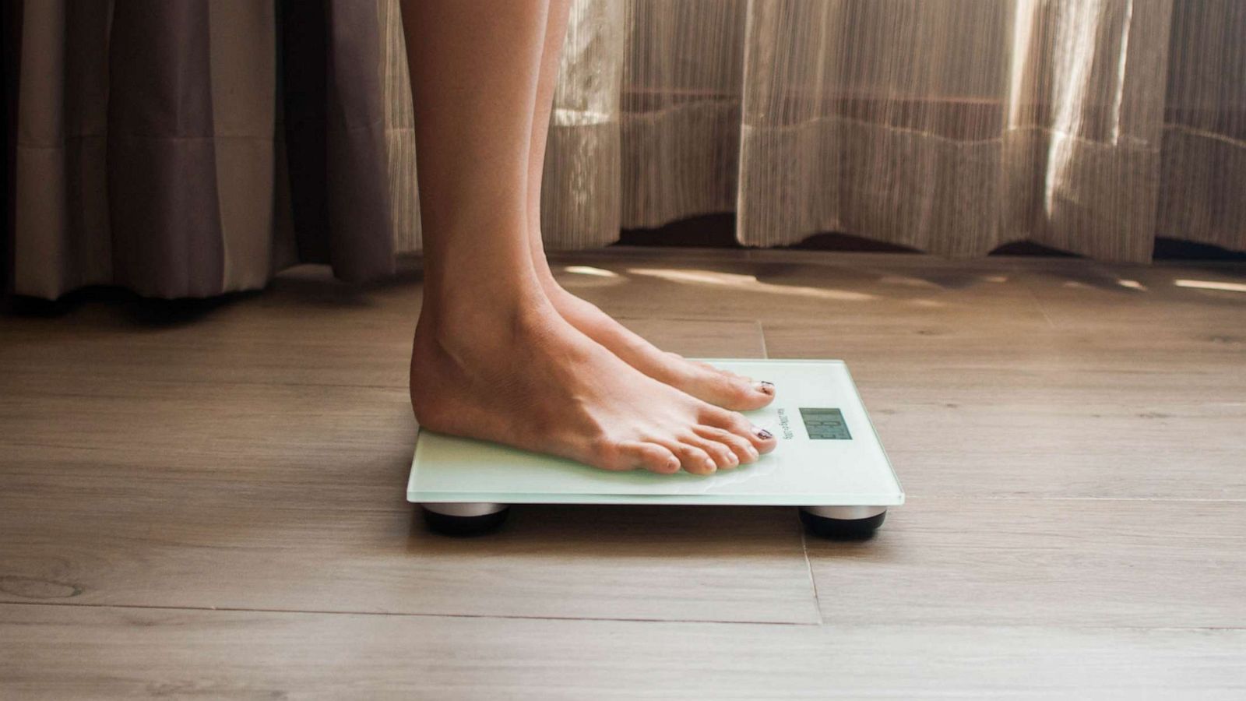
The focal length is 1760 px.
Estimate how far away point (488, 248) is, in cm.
111.6
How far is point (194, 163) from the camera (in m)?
1.423
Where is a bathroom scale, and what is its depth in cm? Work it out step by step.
Pixel: (784, 475)
Edge pixels: (406, 491), (881, 449)
Size in the image = √((881 - 406)² + (491 - 449)²) = 477 px
Physical size ≈ 29.5 cm
Distance from the camera = focal length × physical size / size in the image = 1760 × 29.5 / 477 = 108.8 cm
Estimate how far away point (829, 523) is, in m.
1.077
